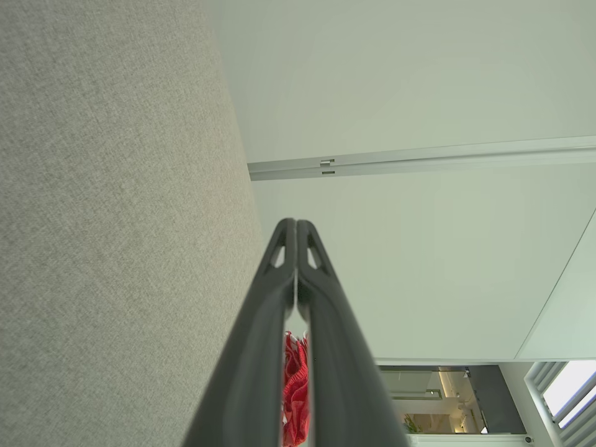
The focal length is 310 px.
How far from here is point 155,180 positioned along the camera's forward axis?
0.720 ft

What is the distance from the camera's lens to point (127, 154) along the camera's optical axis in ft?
0.624

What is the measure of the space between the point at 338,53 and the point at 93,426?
27.52 inches

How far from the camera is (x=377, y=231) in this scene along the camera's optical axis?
925mm

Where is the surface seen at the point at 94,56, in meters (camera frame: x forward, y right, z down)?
(0.161, -0.117, -0.096)

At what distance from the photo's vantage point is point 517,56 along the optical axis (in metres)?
0.641

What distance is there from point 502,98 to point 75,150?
835 millimetres

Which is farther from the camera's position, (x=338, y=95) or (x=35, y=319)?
(x=338, y=95)

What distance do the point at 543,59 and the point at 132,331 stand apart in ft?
2.916

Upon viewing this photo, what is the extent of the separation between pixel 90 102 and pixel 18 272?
0.098 meters

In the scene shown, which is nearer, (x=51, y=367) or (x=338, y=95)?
(x=51, y=367)

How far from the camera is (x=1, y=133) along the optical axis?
0.373 feet

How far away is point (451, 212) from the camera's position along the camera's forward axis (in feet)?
2.863

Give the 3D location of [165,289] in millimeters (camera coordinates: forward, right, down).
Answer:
(230, -103, 51)

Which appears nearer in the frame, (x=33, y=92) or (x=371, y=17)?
(x=33, y=92)

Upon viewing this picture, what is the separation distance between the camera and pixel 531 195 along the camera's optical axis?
832 mm

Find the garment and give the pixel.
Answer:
[296, 392]

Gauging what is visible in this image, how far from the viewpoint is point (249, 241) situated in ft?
1.410
